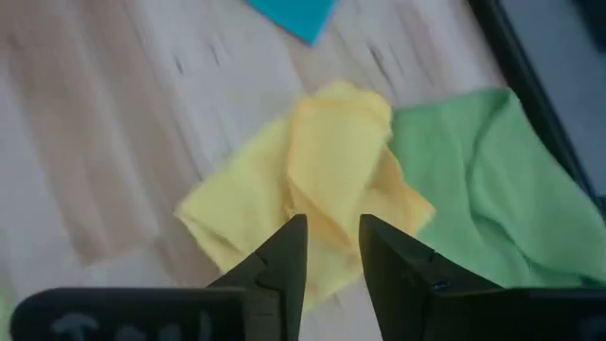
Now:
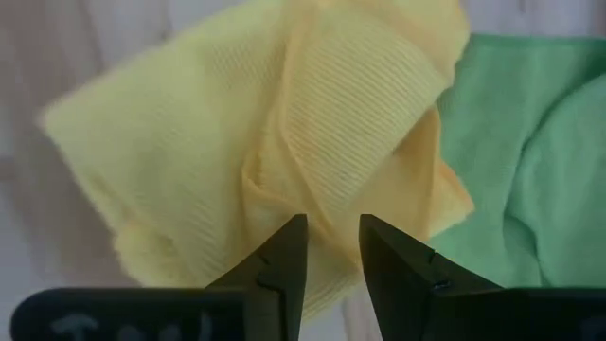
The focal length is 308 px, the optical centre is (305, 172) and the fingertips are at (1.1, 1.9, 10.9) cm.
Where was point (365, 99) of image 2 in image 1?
[340, 149]
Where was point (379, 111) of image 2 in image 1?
[350, 153]
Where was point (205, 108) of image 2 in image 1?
[261, 186]
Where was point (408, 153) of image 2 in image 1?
[382, 187]
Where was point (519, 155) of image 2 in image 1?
[464, 176]
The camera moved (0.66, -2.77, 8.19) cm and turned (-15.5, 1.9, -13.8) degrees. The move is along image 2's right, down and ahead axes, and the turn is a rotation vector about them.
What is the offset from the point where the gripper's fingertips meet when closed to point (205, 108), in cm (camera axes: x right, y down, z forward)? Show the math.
Match in image 1: (261, 186)
Lens distortion: small
With the camera's turn undone = (261, 186) rotated by (15.5, -1.9, 13.8) degrees = (257, 89)
Disparity in x = 257 - 205 = 52 px
Pixels from centre = 257 - 305 = -48 px
Depth = (focal length × move right - pixels from centre × move ahead) / disparity = (308 × 0.66 - (-48) × 8.19) / 52 = (203.28 - (-393.12)) / 52 = 596.4 / 52 = 11.5 cm
Right of the camera = (x - centre x) × depth / focal length = (205 - 305) × 11.5 / 308 = -3.7 cm
Down from the camera = (y - centre y) × depth / focal length = (108 - 172) × 11.5 / 308 = -2.4 cm
Offset = (right, down, depth) - fingertips = (-3.7, -2.4, 11.5) - (1.1, 1.9, 10.9) = (-4.8, -4.3, 0.6) cm
Would closing now pinch that exact spot? no
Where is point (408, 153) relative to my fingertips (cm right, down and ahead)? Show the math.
Match in image 1: (382, 187)
Lens distortion: small
With the camera's turn undone = (382, 187) rotated by (15.5, -1.9, 13.8) degrees = (377, 121)
Disparity in y = 121 - 153 = -32 px
Pixels from centre = 121 - 172 = -51 px
Depth = (focal length × move down - pixels from centre × move ahead) / disparity = (308 × (-2.77) - (-51) × 8.19) / (-32) = (-853.16 - (-417.69)) / (-32) = -435.47 / (-32) = 13.6 cm
Right of the camera = (x - centre x) × depth / focal length = (408 - 305) × 13.6 / 308 = 4.5 cm
Down from the camera = (y - centre y) × depth / focal length = (153 - 172) × 13.6 / 308 = -0.8 cm
Offset = (right, down, depth) - fingertips = (4.5, -0.8, 13.6) - (1.1, 1.9, 10.9) = (3.4, -2.7, 2.7) cm
Would closing now pinch that exact spot? no
